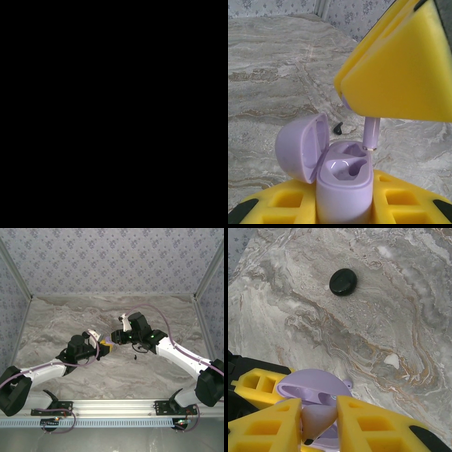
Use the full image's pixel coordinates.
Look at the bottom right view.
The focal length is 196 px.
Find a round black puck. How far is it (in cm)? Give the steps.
Pixel: (343, 281)
Opposite edges: (329, 282), (357, 282)
Span in the image = 357 - 329 = 28 px
Actual span ≈ 4.8 cm
Depth = focal length * actual span / span in the image = 196 * 4.8 / 28 = 33.6 cm
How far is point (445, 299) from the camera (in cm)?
25.2
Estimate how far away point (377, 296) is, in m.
0.306
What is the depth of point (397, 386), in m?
0.255
